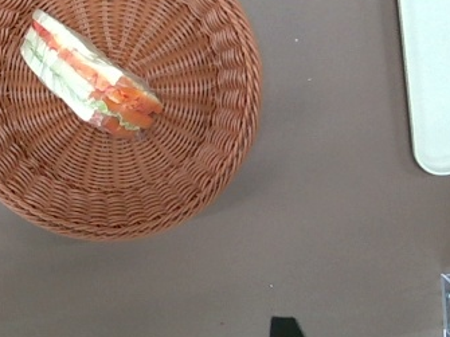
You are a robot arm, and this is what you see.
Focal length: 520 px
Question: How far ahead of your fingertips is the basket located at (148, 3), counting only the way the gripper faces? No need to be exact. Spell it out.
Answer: three hundred sixty-nine millimetres

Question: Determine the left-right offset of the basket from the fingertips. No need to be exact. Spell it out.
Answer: four millimetres to the right

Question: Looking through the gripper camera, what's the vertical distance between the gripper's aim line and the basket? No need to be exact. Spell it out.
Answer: one hundred forty-four millimetres up

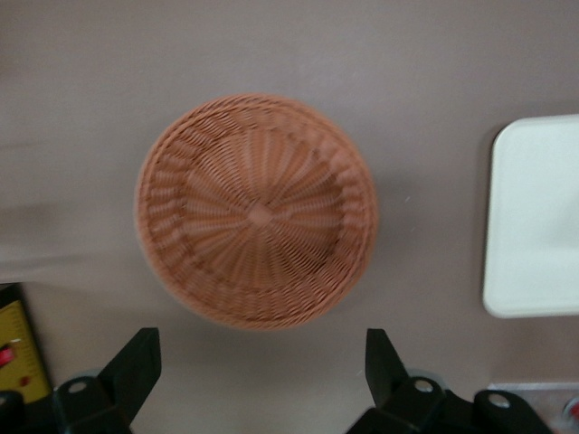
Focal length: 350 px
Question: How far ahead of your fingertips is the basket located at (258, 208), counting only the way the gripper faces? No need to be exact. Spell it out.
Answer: three hundred nine millimetres

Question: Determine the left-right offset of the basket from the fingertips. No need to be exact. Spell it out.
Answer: thirty-one millimetres to the left

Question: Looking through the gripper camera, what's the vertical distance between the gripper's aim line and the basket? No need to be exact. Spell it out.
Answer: nineteen millimetres up

